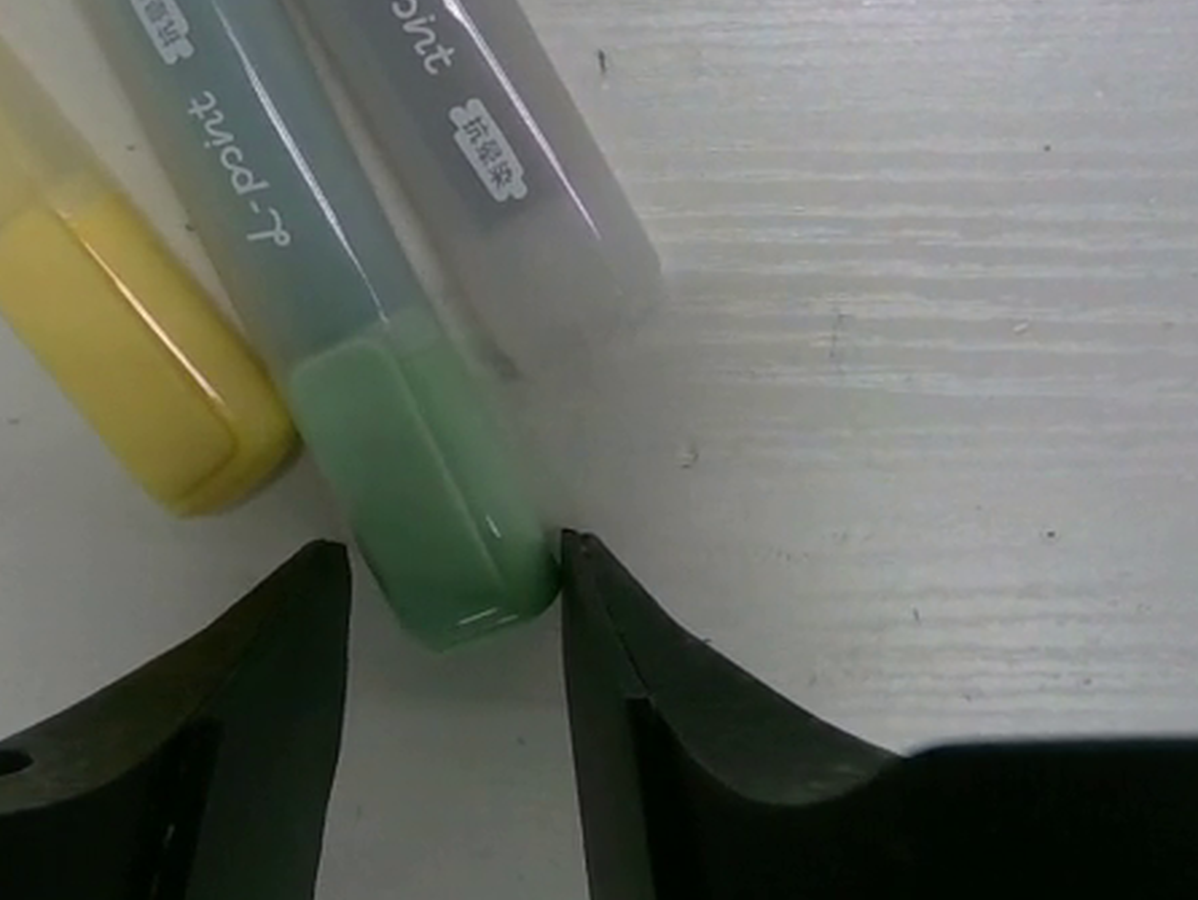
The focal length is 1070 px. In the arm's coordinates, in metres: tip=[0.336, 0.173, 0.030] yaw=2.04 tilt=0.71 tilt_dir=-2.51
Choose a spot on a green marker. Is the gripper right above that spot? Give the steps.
Green marker: pixel (398, 420)
Where the gripper would land: (454, 559)
Error right in the image ≈ -0.004 m
Error up in the image ≈ 0.022 m
Image right, in the arm's axes = (cos(yaw), sin(yaw)) = (cos(2.04), sin(2.04)) = (-0.452, 0.892)
Image up, in the arm's axes = (-sin(yaw), cos(yaw)) = (-0.892, -0.452)
Move = error right * image right + error up * image up = -0.004 * (-0.452, 0.892) + 0.022 * (-0.892, -0.452) = (-0.018, -0.014) m
Target = tip + move = (0.336, 0.173) + (-0.018, -0.014) = (0.318, 0.159) m
Length of the move = sqrt((-0.018)^2 + (-0.014)^2) = 0.023 m
Lined up (within 0.02 m)? 0.023 >= 0.02, so no
